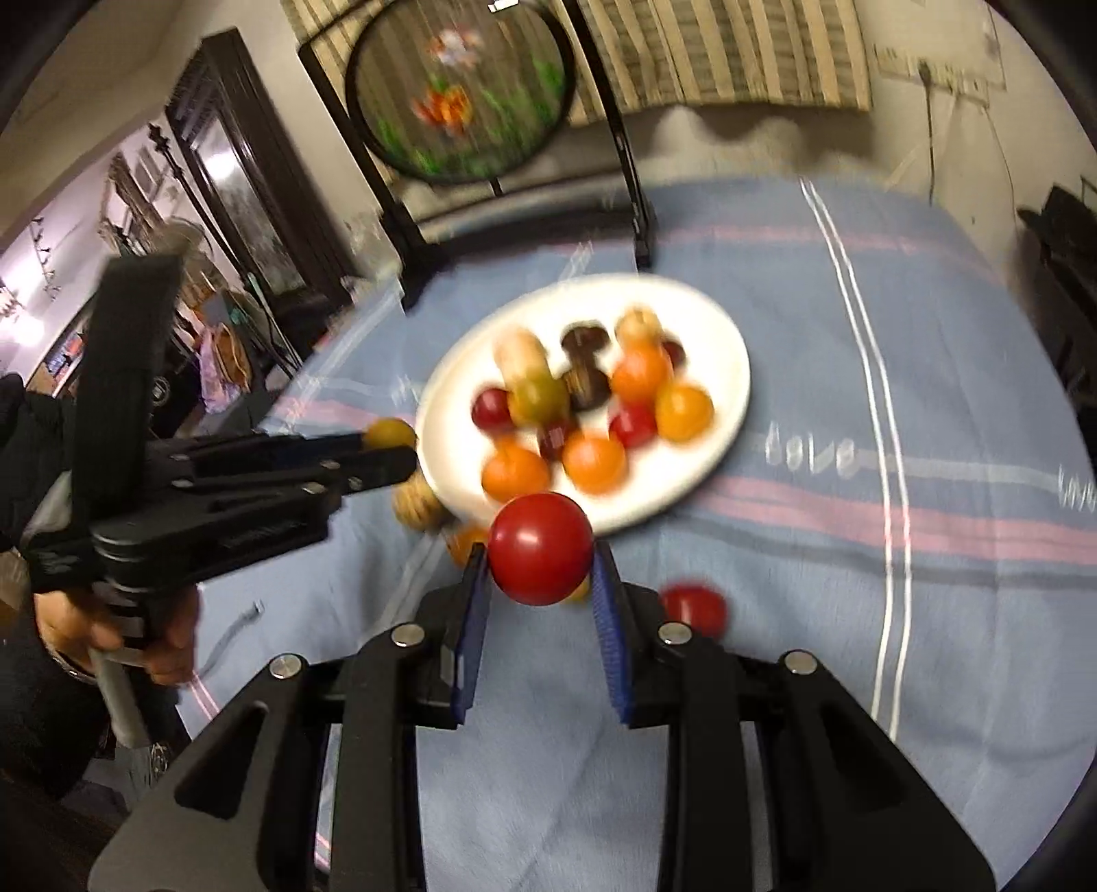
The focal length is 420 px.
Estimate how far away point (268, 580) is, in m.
0.33
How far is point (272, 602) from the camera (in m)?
0.31
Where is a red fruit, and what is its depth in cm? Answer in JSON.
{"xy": [540, 547], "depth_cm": 10.8}
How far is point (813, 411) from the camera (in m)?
0.25
